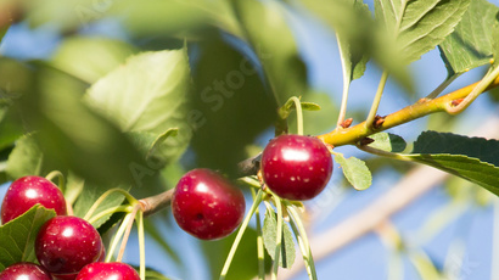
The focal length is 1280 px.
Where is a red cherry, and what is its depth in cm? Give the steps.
Position in the image: (296, 167)
Endpoints: (262, 161), (332, 172)
Apparent span = sqrt((332 - 262)**2 + (172 - 161)**2) = 71 px
Real span ~ 1.8 cm
Distance = focal length * real span / apparent span = 1280 * 1.8 / 71 = 32.5 cm
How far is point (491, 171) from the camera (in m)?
0.328
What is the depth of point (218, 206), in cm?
33.6
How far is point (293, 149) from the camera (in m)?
0.324
